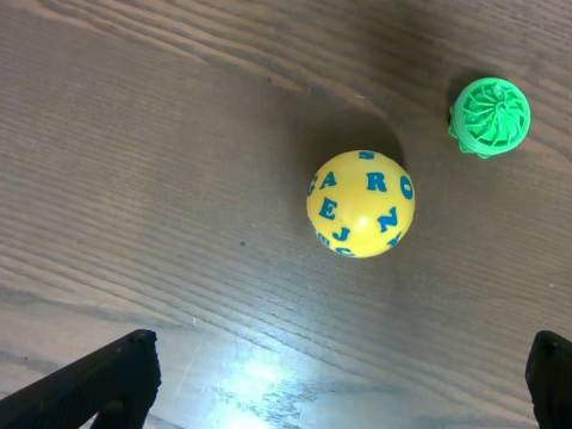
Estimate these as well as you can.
**Please work out how wide the round green ribbed toy is. Use inches.**
2.0 inches

**Tell me the distance from the viewpoint to the round green ribbed toy. Use inches.**
10.0 inches

